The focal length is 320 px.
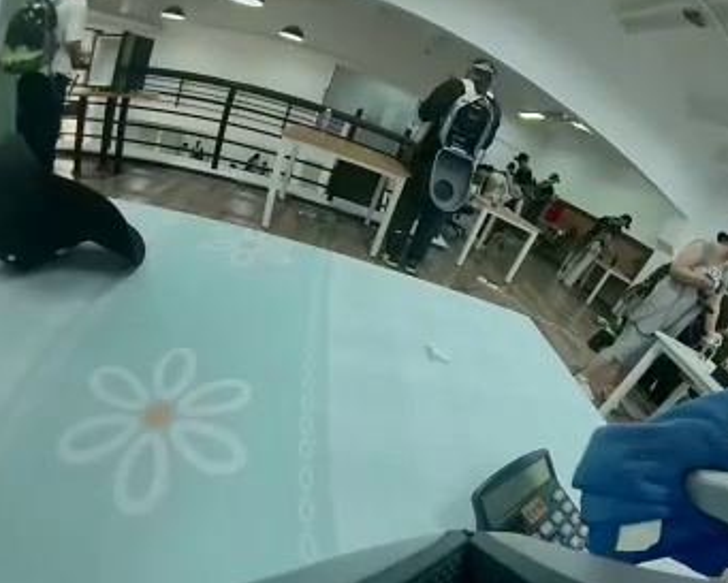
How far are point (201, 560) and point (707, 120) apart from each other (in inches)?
217.81

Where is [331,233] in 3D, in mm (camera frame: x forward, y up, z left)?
(3009, 508, 286)

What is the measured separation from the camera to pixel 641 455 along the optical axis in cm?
13.4

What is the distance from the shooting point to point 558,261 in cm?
536.2

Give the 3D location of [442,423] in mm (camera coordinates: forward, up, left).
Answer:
(313, -139, -79)

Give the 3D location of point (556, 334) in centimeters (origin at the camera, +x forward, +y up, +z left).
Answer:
(279.4, -36.0, -187.4)

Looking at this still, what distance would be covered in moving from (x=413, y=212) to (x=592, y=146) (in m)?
4.703

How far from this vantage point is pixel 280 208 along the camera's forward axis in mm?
3190

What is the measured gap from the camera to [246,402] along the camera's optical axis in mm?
278

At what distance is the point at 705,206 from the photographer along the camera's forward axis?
314.9cm

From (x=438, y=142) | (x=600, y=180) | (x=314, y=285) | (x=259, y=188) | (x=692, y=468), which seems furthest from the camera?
(x=600, y=180)

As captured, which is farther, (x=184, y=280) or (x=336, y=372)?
(x=184, y=280)

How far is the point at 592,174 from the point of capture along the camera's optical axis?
4.829m

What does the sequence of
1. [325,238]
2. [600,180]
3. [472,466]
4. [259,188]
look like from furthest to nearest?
[600,180]
[259,188]
[325,238]
[472,466]

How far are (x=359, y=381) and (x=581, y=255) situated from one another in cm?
566.8

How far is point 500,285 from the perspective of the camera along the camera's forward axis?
136.23 inches

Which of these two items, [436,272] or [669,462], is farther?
[436,272]

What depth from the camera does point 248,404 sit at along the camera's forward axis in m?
0.277

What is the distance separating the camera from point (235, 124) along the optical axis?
3.587 meters

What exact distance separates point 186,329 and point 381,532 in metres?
0.277

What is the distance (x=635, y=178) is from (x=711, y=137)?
54.58 inches

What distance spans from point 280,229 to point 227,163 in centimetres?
160.1

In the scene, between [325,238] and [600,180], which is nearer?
[325,238]
